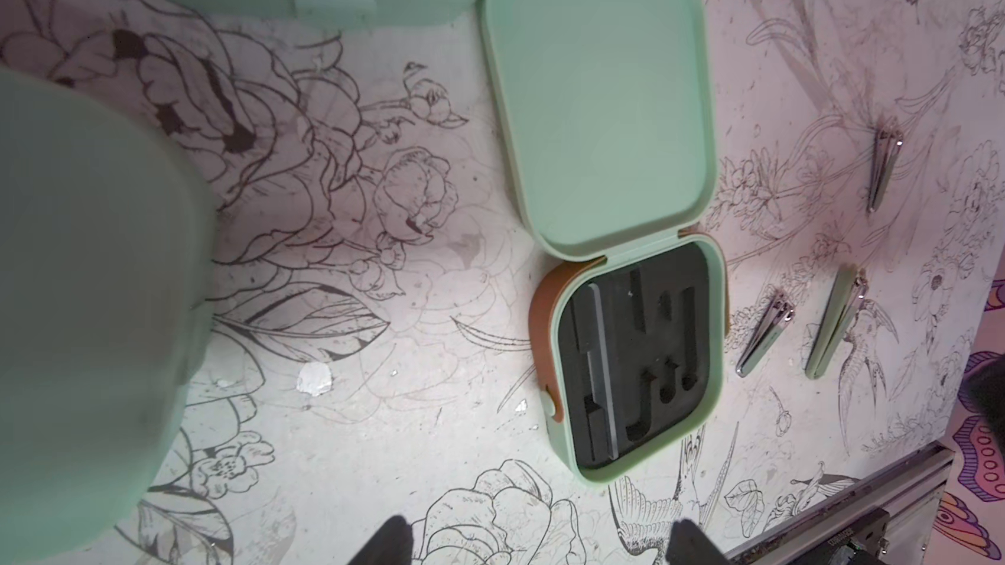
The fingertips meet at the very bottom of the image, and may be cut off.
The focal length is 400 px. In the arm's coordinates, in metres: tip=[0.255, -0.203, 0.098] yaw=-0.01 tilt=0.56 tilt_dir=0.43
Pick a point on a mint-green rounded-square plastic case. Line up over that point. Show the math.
Mint-green rounded-square plastic case: pixel (595, 46)
Going straight down, the gripper lands at: (442, 400)
Gap right in the image ≈ 0.070 m
Gap up in the image ≈ 0.134 m
Image right, in the arm's axes = (cos(yaw), sin(yaw)) = (cos(-0.01), sin(-0.01)) = (1.000, -0.010)
Image up, in the arm's axes = (-sin(yaw), cos(yaw)) = (0.010, 1.000)
Move = gap right · image right + gap up · image up = 0.070 · (1.000, -0.010) + 0.134 · (0.010, 1.000) = (0.071, 0.133) m
Goal = tip + move = (0.255, -0.203) + (0.071, 0.133) = (0.326, -0.070) m
Length of the move = √(0.071² + 0.133²) = 0.151 m
Lined up before the move (within 0.02 m)? 0.151 ≥ 0.02, so no
